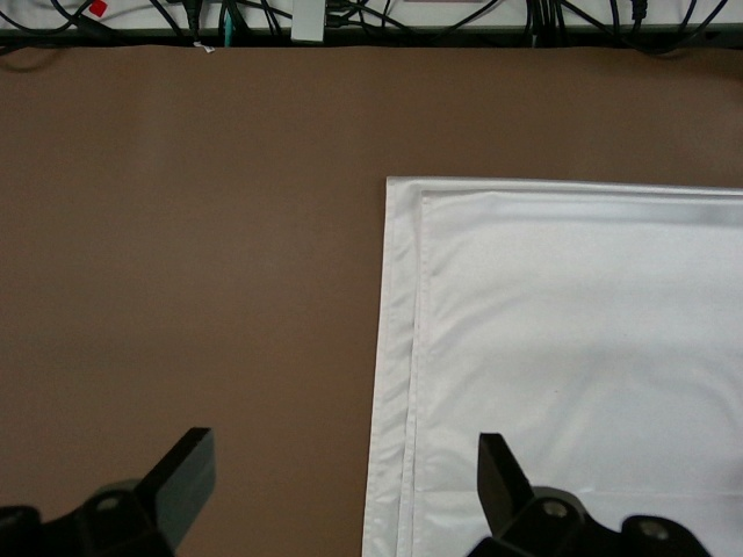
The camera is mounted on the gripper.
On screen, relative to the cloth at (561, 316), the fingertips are lower.
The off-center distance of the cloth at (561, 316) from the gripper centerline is 0.23 m right.
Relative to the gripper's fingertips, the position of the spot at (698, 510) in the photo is lower.
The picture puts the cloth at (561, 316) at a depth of 0.52 m.
